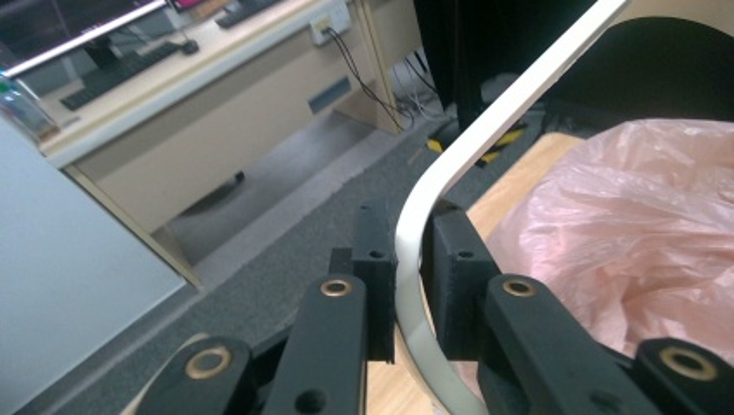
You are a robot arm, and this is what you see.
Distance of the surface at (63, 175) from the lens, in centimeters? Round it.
Around 108 cm.
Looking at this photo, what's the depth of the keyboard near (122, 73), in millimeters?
Around 1296 mm.
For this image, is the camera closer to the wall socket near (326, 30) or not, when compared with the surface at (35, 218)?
No.
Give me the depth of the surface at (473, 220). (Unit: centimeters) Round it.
Around 61 cm.
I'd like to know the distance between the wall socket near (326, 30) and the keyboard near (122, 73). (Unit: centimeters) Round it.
Around 73 cm.
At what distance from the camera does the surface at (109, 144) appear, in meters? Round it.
Around 1.14 m.
